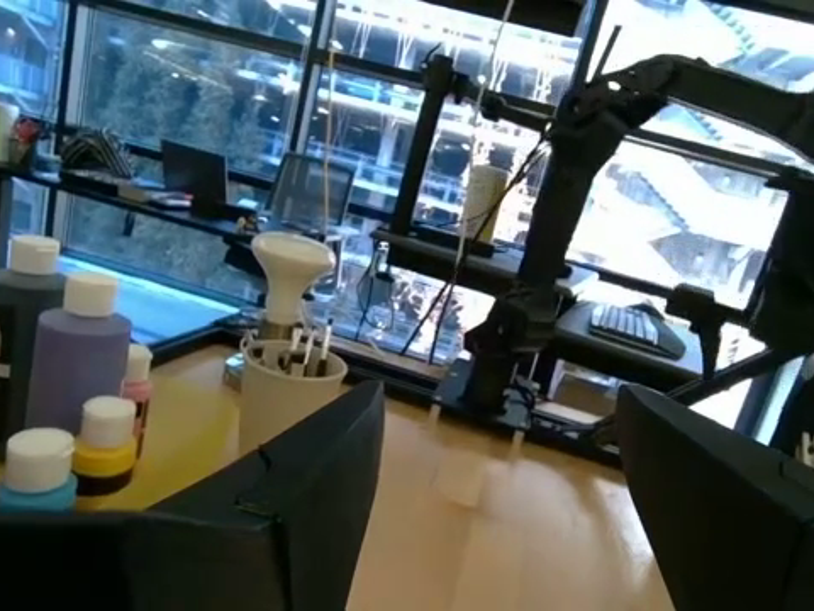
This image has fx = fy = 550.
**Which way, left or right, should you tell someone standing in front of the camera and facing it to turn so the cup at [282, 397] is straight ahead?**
right

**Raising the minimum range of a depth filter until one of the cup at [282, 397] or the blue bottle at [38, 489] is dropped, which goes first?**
the blue bottle

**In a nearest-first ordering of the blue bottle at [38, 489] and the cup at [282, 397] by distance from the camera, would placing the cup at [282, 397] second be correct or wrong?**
correct

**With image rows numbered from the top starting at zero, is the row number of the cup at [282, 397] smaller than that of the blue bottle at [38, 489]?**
yes

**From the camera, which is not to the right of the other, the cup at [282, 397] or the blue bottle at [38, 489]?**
the blue bottle

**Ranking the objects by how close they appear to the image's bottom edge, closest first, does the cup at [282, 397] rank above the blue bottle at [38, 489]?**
no

